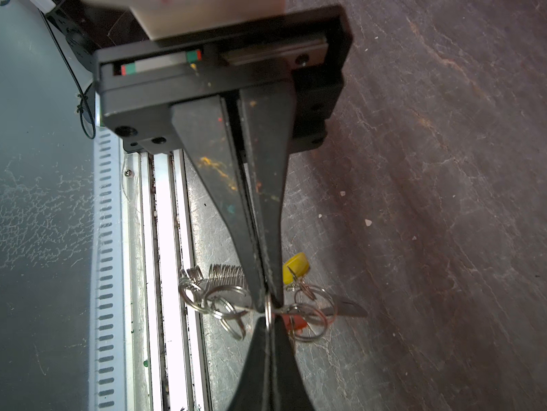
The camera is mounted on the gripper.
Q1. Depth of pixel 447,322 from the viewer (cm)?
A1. I'd say 28.3 centimetres.

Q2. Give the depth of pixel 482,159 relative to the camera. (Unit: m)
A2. 0.330 metres or so.

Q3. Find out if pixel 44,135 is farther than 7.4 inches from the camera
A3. Yes.

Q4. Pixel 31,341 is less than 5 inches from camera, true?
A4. No.

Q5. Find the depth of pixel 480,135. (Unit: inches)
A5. Its depth is about 13.3 inches.

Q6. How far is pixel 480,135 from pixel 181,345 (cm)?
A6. It comes to 48.2 centimetres.

